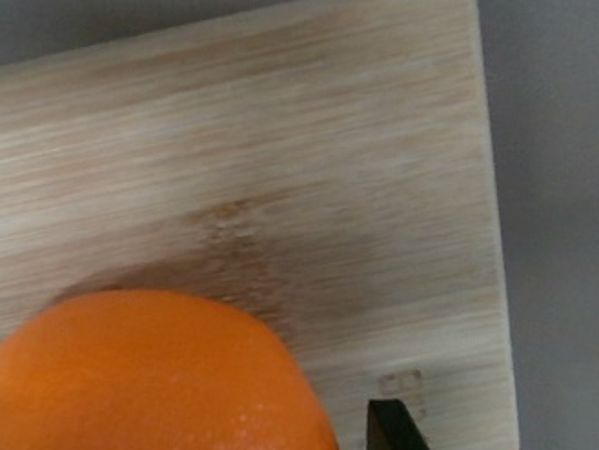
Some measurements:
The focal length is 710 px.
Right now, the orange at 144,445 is 5.7cm from the gripper tips.
